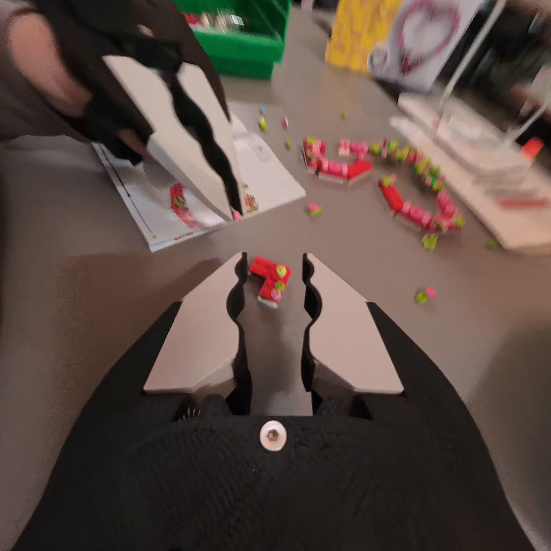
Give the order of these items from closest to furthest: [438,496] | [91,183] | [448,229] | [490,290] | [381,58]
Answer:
[438,496], [91,183], [490,290], [448,229], [381,58]

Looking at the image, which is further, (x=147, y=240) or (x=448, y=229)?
(x=448, y=229)

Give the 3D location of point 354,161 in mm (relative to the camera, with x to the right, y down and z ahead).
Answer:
(107, -155, 314)

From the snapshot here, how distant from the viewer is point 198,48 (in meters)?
0.161

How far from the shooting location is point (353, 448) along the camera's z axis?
48mm

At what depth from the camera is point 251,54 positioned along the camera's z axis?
35.2cm

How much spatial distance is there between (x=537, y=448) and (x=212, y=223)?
303mm

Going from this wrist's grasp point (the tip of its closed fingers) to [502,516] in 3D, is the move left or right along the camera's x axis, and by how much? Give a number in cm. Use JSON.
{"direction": "right", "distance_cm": 4.2}

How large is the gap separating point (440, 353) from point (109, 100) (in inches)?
10.96

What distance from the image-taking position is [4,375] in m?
0.130

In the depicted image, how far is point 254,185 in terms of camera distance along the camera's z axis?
0.822 ft

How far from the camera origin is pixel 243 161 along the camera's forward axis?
0.265 m

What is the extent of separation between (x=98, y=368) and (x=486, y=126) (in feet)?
2.247

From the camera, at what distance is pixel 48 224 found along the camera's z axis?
18.4 centimetres

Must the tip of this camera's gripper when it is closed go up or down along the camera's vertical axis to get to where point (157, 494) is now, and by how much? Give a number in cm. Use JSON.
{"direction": "down", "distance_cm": 5.4}

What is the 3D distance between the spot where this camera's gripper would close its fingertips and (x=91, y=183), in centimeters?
19.2

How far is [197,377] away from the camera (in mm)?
66

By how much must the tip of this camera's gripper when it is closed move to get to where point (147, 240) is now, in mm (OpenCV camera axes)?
(-105, -15, 37)

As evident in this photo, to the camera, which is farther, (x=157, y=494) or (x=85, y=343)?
(x=85, y=343)

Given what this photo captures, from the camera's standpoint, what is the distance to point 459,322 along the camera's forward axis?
0.687ft

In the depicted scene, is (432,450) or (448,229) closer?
(432,450)

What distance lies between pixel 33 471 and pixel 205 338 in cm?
12.6

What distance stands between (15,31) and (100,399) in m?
0.225

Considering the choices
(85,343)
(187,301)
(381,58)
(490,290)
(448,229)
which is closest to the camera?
(187,301)

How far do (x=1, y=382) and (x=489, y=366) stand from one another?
33.7 cm

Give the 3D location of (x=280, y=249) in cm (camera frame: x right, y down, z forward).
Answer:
(0.5, -2.4, 21.4)

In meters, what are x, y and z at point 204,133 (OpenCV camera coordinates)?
(-0.050, -0.099, 0.161)
